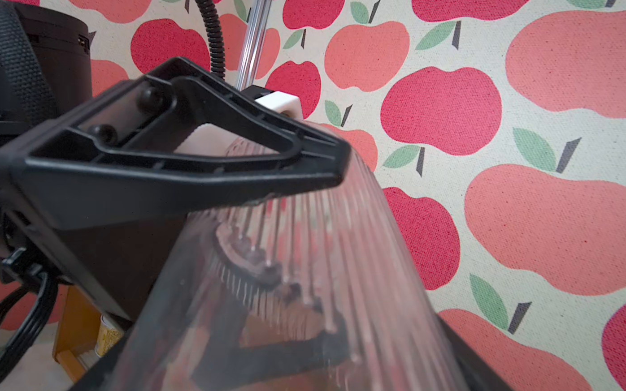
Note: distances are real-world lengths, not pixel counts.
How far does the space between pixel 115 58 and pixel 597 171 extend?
81.0cm

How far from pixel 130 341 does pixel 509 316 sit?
496mm

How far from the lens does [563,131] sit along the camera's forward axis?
16.54 inches

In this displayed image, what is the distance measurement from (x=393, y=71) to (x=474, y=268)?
0.340 m

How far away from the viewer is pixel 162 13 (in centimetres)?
60.5

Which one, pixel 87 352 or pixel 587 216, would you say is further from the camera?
pixel 87 352

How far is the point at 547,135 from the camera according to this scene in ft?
1.411

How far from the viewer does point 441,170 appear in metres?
0.507

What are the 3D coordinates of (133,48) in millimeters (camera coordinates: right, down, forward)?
(-387, -296, 582)

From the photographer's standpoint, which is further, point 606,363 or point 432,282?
point 432,282

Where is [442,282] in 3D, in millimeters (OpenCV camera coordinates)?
(194, 120, 497)

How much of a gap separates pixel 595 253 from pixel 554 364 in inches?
5.31

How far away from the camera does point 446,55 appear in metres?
0.512

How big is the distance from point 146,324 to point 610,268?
1.647 feet

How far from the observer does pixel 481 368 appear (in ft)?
0.267

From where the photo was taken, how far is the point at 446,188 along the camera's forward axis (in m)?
0.501

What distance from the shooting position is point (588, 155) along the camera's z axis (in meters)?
0.406

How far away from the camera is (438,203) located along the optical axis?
1.661 feet

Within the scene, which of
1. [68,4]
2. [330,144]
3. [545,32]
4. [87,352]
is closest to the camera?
[330,144]

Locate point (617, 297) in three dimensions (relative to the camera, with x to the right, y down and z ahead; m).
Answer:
(0.340, 0.104, 0.390)

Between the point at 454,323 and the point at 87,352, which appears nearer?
the point at 454,323

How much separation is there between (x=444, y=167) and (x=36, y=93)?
0.509 metres

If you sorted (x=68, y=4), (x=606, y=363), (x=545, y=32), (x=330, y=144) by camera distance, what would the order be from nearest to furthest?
(x=330, y=144)
(x=606, y=363)
(x=545, y=32)
(x=68, y=4)
